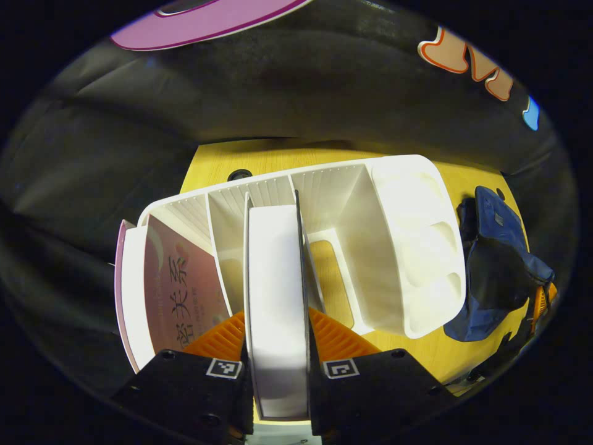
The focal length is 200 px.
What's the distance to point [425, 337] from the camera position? approximately 25.2 cm
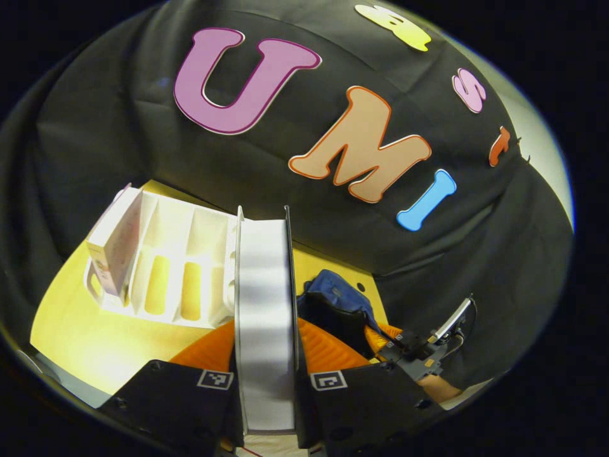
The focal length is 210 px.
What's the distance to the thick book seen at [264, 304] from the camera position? approximately 10.7 cm
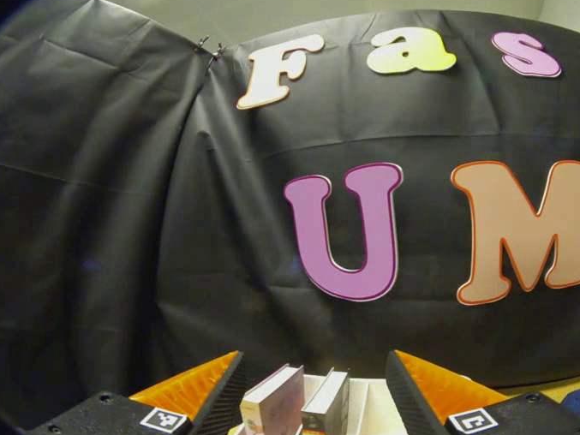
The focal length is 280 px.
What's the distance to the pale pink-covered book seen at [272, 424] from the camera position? approximately 25.5 cm
